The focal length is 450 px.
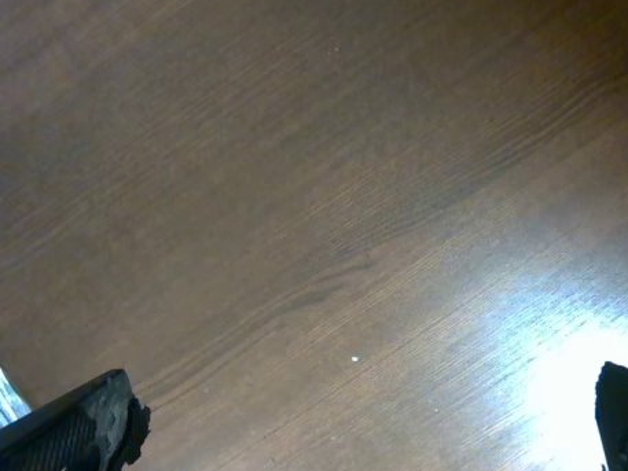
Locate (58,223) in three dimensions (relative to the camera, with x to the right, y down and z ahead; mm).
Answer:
(-218, -11, 397)

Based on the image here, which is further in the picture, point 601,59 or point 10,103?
point 10,103

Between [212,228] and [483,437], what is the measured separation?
29.9cm

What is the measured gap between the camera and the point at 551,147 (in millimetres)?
372

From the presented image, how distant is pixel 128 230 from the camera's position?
0.394 meters

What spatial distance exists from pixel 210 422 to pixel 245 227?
0.565 ft

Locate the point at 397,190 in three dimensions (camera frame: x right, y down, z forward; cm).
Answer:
(7.3, -3.9, 38.1)

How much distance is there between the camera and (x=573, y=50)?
0.368m

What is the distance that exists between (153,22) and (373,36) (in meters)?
0.189

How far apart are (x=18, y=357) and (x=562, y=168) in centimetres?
49.9

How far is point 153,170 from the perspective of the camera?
0.392 m

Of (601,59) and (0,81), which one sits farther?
(0,81)

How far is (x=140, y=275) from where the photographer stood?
39.5cm

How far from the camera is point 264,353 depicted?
1.282 feet

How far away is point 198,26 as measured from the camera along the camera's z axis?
387 millimetres

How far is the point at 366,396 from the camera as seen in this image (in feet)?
1.269

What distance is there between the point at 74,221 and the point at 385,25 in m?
0.315

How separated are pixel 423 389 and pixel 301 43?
0.318 meters

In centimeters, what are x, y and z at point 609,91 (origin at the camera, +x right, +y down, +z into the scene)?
(25.8, -12.6, 36.7)

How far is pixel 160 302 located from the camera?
39.5 cm
